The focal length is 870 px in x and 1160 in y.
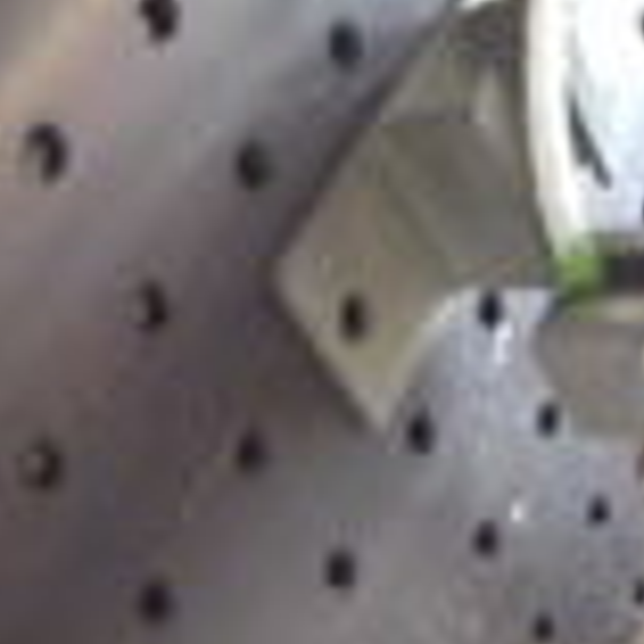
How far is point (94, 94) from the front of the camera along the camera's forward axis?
0.401ft

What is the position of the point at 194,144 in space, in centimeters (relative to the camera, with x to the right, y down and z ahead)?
(-2.0, -2.0, 13.1)

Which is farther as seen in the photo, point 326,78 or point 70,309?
point 326,78

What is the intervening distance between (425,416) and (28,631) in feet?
0.247

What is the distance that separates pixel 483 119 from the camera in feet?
0.409

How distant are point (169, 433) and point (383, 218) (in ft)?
0.147

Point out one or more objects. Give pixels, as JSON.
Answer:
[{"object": "cable", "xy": [565, 4]}]

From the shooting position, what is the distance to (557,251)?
13.1 centimetres

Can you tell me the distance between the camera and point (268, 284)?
138 mm

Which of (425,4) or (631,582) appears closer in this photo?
(425,4)

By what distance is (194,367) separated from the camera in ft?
0.432

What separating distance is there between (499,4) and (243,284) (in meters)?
0.055

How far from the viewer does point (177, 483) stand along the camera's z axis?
0.131 metres

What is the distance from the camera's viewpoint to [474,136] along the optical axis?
12.7cm

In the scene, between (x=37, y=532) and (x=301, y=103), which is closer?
(x=37, y=532)

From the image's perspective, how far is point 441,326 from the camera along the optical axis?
0.157 meters

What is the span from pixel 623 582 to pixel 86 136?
0.138m

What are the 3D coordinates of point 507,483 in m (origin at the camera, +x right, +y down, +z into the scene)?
(0.036, 0.024, 0.167)
